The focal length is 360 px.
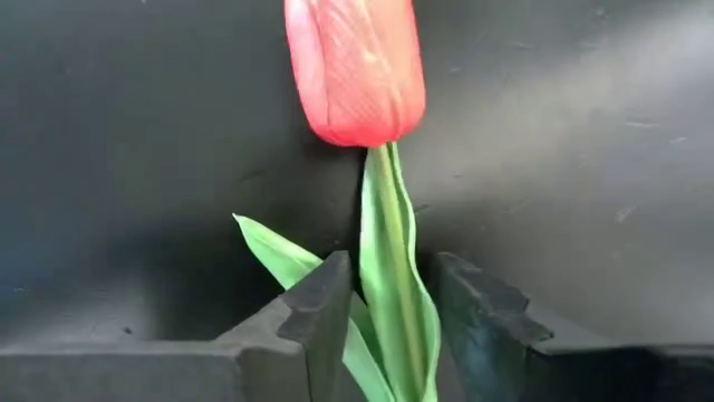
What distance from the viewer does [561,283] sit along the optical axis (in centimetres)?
11.4

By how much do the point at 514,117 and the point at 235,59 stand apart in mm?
79

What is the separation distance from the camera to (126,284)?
0.305 ft

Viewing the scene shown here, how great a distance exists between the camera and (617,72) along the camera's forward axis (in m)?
0.110

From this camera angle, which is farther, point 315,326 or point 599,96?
point 599,96

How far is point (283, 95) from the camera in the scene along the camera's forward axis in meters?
0.095

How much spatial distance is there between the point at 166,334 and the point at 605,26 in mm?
155

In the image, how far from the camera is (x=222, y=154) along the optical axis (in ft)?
0.307

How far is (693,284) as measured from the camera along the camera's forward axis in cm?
12.2

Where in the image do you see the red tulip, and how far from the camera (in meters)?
[356,73], 0.075 meters

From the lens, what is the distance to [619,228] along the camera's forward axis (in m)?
0.115

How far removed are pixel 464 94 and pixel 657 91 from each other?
0.213ft

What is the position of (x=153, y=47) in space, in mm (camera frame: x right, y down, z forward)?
(-51, -39, 88)

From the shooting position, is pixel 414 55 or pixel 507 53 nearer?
pixel 414 55

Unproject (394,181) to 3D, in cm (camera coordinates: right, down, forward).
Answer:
(0.9, -0.6, 9.7)

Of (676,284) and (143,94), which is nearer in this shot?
(143,94)

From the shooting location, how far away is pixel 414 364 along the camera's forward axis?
0.099 m
